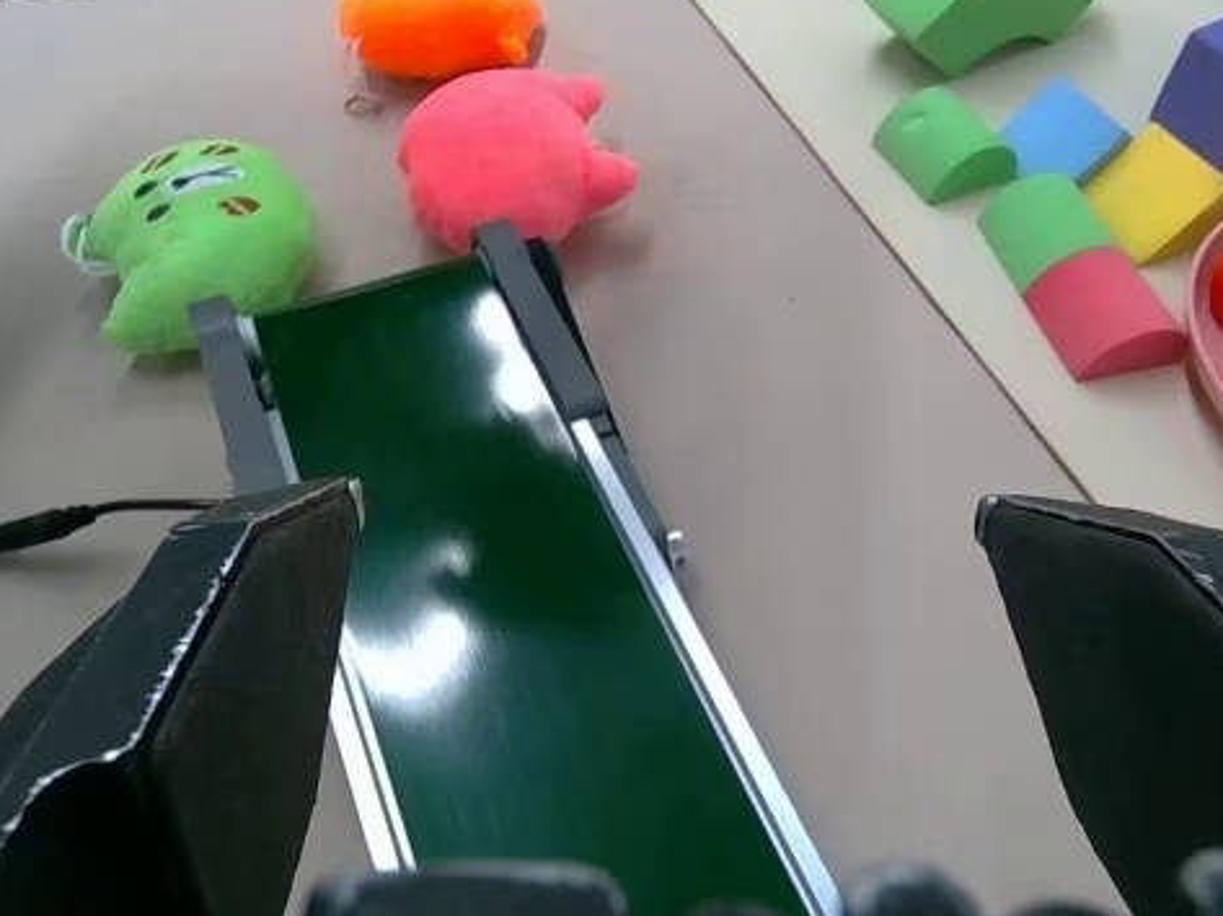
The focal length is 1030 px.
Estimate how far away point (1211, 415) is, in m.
0.385
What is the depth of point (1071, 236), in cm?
40.9
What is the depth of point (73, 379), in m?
0.395
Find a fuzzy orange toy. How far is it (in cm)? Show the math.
Pixel: (433, 11)
Edges: (340, 11), (541, 11)
Size in the image = 541 - 340 = 201 px
Real size: about 9.8 cm
Depth = focal length * real size / size in the image = 1030 * 9.8 / 201 = 50.2 cm
